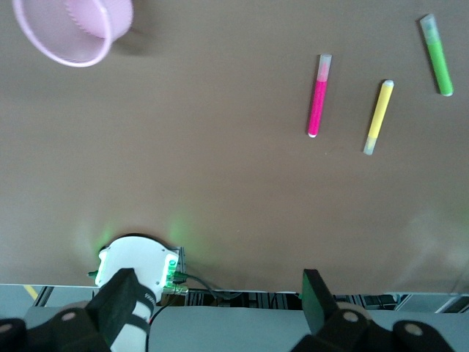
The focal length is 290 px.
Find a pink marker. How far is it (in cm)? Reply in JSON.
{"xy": [325, 61], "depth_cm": 40.4}
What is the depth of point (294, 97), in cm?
44.2
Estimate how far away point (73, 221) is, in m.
0.62
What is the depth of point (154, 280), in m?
0.62
